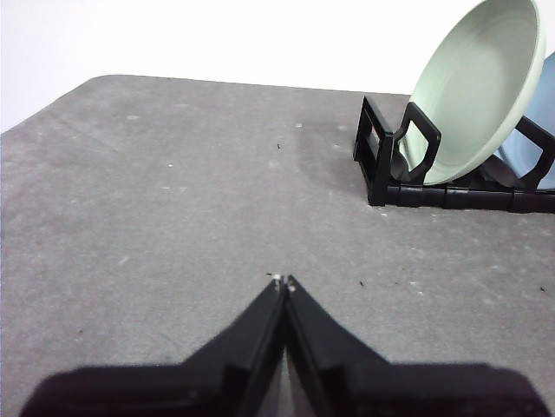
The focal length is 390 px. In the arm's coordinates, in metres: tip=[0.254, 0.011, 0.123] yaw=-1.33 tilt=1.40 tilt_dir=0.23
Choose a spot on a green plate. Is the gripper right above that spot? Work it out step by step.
Green plate: pixel (474, 91)
Going straight down, the gripper lands: below the image
Gap right in the image ≈ 0.202 m
Gap up in the image ≈ 0.323 m
Image right, in the arm's axes = (cos(yaw), sin(yaw)) = (cos(-1.33), sin(-1.33)) = (0.238, -0.971)
Image up, in the arm's axes = (-sin(yaw), cos(yaw)) = (0.971, 0.238)
Move = gap right * image right + gap up * image up = 0.202 * (0.238, -0.971) + 0.323 * (0.971, 0.238) = (0.362, -0.119) m
New position = tip + move = (0.254, 0.011) + (0.362, -0.119) = (0.616, -0.108) m
Length of the move = sqrt(0.362^2 + (-0.119)^2) = 0.381 m
Lined up (within 0.02 m)? 0.381 >= 0.02, so no
